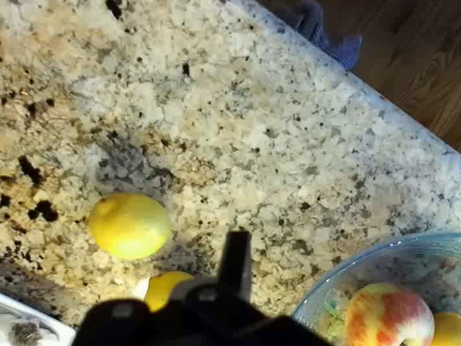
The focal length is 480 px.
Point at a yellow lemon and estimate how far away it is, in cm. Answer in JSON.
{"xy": [129, 218], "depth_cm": 41.0}
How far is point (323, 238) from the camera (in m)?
0.486
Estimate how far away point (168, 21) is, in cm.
41.6
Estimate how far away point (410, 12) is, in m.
1.457
